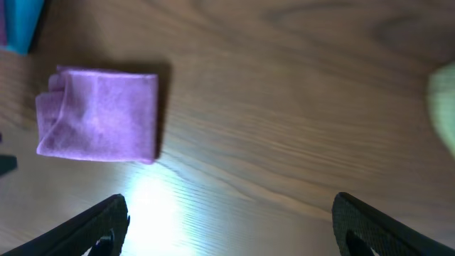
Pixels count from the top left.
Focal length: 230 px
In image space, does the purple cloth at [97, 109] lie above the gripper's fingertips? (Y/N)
Y.
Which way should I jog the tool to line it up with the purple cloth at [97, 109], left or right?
Left, judging by the image.
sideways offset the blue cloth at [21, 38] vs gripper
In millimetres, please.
My estimate is 289 mm left.
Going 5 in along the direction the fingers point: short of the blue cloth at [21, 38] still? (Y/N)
Y
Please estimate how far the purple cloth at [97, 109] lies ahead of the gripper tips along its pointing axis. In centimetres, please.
The purple cloth at [97, 109] is 20.3 cm ahead.
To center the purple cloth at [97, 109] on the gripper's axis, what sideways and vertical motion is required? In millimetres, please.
You'd move 165 mm left and 30 mm down.
